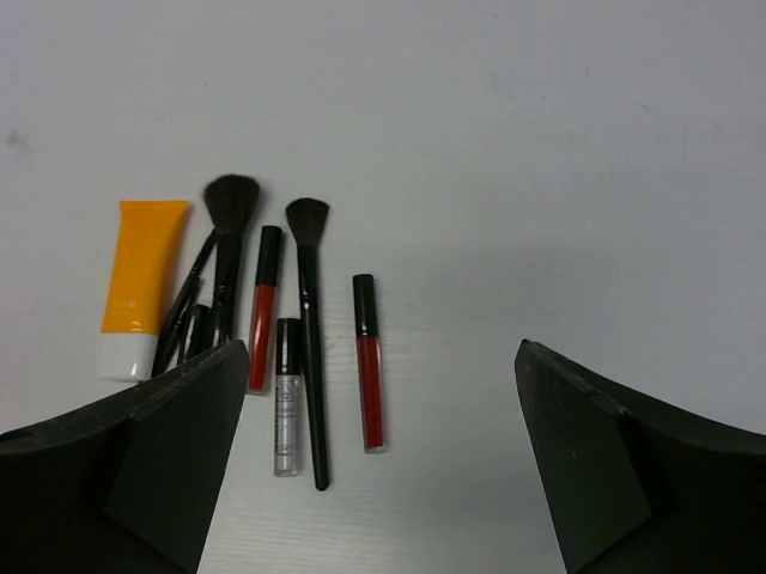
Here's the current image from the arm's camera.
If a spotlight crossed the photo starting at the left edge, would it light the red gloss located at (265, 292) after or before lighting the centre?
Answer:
before
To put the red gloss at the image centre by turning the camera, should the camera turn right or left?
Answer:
left
